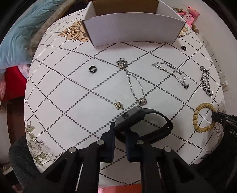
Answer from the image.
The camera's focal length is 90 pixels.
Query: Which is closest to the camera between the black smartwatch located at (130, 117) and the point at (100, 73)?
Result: black smartwatch located at (130, 117)
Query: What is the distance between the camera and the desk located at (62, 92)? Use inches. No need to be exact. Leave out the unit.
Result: 6
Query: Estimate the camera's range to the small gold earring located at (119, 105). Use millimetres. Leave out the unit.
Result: 134
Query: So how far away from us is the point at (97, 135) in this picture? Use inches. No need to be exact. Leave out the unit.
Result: 5
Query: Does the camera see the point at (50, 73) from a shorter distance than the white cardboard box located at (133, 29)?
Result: nope
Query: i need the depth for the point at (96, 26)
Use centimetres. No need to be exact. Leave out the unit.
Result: 11
